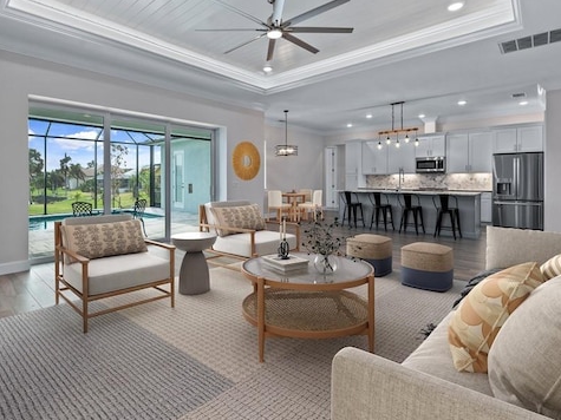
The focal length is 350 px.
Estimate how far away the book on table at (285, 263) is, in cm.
265.0
